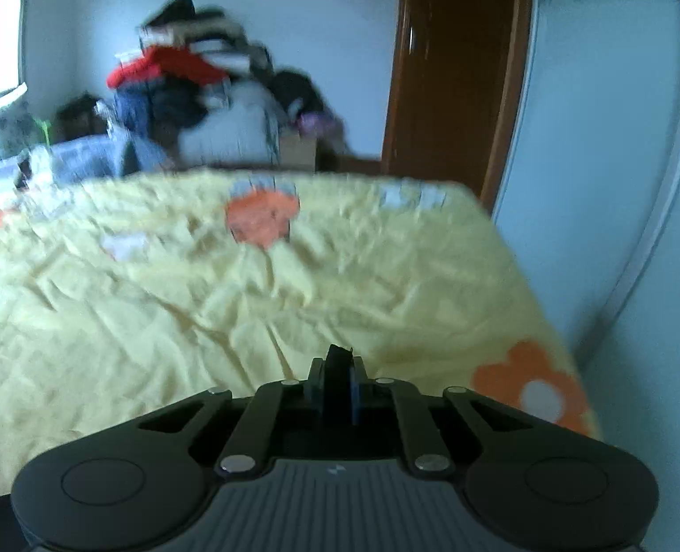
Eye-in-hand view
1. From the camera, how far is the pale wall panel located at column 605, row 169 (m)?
Estimated at 0.514 m.
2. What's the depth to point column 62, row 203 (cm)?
About 40.5 cm from the camera.
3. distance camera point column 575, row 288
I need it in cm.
I'd estimate 61.8 cm.
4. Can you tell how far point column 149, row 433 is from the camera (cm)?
Roughly 5.8 cm from the viewpoint.
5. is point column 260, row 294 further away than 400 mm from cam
No.
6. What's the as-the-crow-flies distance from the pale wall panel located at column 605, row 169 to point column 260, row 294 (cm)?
Looks like 72.9 cm.
